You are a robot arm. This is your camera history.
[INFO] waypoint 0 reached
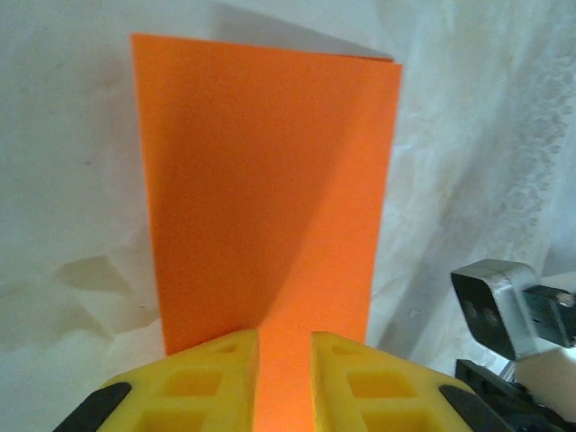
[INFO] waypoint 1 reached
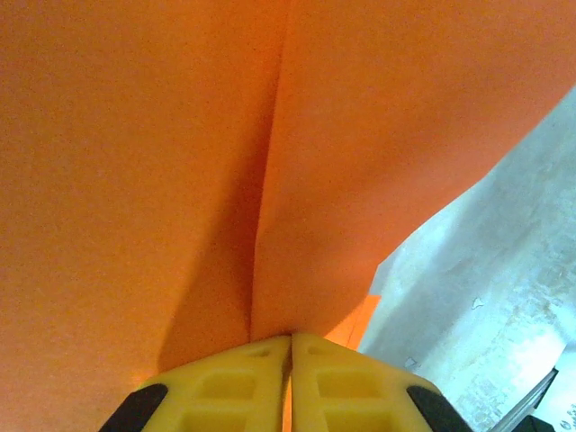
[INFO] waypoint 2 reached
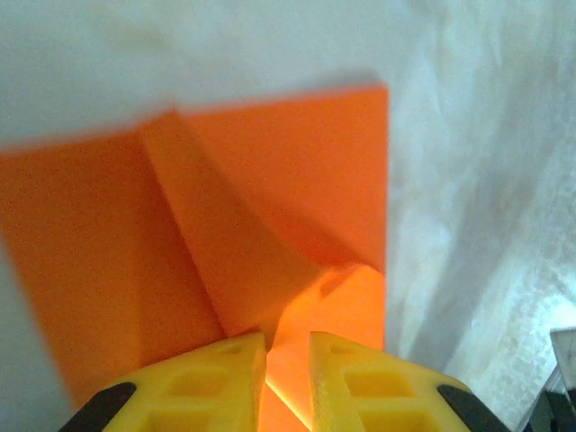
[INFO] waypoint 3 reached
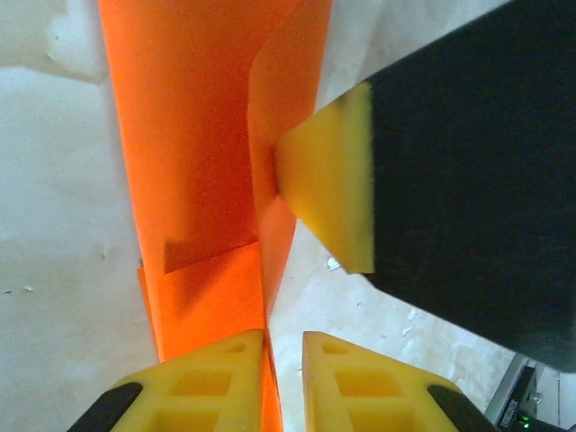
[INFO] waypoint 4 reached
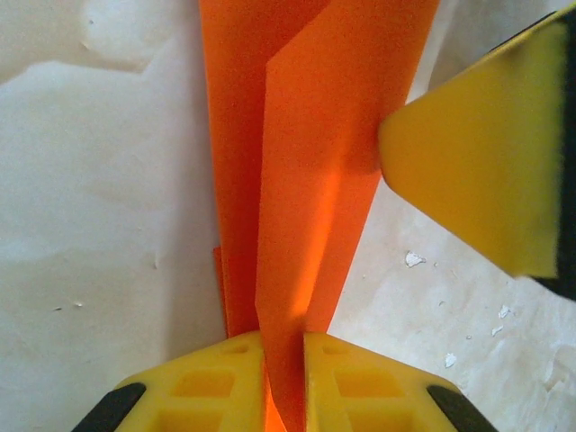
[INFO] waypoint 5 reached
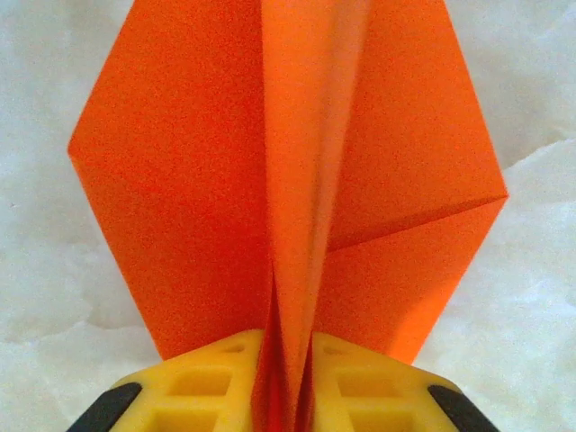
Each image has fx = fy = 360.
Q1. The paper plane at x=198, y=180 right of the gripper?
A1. no

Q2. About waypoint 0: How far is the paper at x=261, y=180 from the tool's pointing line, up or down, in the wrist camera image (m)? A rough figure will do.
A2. 0.04 metres up in the wrist view.

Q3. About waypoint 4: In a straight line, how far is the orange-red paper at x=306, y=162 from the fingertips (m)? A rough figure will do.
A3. 0.05 metres away.

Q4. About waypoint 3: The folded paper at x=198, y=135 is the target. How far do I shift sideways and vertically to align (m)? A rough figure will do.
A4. Needs 0.02 metres left and 0.05 metres up to point at the folded paper at x=198, y=135.

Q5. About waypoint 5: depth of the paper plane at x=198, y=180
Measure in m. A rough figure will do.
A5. 0.08 metres.

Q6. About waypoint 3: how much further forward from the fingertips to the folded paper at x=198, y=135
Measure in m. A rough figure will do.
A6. The folded paper at x=198, y=135 is 0.03 metres ahead.

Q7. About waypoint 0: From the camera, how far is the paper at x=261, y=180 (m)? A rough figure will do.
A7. About 0.09 metres from the camera.

